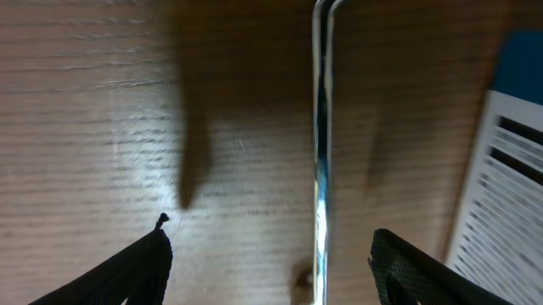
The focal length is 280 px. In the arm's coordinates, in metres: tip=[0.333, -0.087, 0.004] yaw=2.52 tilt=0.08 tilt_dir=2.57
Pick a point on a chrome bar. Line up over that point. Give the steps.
Chrome bar: at (323, 38)
Going straight down, the gripper lands at: (265, 218)
Gap right in the picture ≈ 0.018 m
Gap up in the picture ≈ 0.068 m
Picture right, in the arm's axes = (cos(yaw), sin(yaw)) = (cos(2.52), sin(2.52)) = (-0.813, 0.582)
Picture up, in the arm's axes = (-sin(yaw), cos(yaw)) = (-0.582, -0.813)
Move = gap right · picture right + gap up · picture up = 0.018 · (-0.813, 0.582) + 0.068 · (-0.582, -0.813) = (-0.054, -0.045) m
Target = tip + move = (0.333, -0.087) + (-0.054, -0.045) = (0.279, -0.132) m
Length of the move = √((-0.054)² + (-0.045)²) = 0.070 m
Lined up before moving (within 0.02 m)? 0.070 ≥ 0.02, so no
